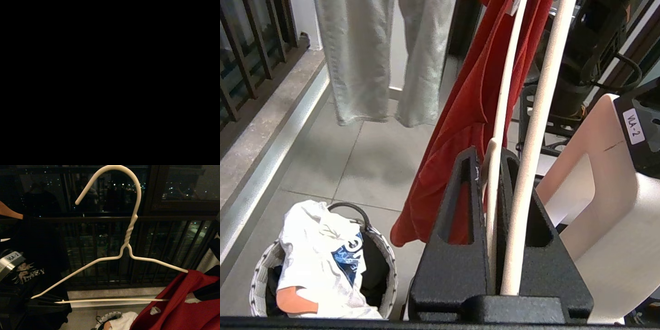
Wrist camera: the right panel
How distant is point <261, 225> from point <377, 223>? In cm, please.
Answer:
about 44.0 cm
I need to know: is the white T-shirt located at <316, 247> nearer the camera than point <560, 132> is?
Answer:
no
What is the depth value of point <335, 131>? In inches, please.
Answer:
about 60.8 in
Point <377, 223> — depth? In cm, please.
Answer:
about 129.0 cm
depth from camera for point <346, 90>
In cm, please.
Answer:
about 101.0 cm
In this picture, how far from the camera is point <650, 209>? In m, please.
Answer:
about 0.218 m
